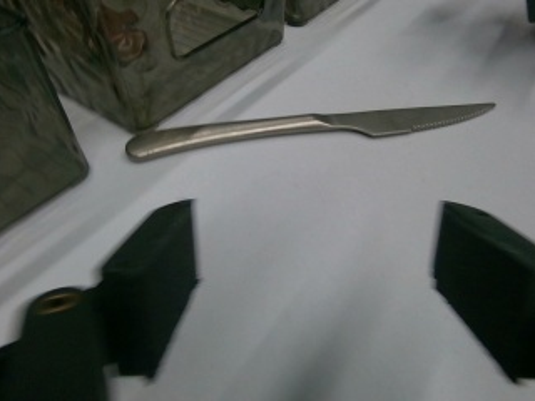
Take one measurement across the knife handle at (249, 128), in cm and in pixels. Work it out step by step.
Physical size ≈ 11.3 cm
Opposite edges: (125, 149), (323, 117)
Size in the image = sqrt((323 - 125)^2 + (149 - 117)^2) = 201 px
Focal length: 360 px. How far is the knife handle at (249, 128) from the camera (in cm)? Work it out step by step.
Depth = focal length * physical size / size in the image = 360 * 11.3 / 201 = 20.2 cm
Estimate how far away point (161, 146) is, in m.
0.197
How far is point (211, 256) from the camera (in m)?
0.159
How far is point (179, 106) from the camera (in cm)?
21.9
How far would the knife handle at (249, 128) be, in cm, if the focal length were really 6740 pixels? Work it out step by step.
Depth = focal length * physical size / size in the image = 6740 * 11.3 / 201 = 378.9 cm
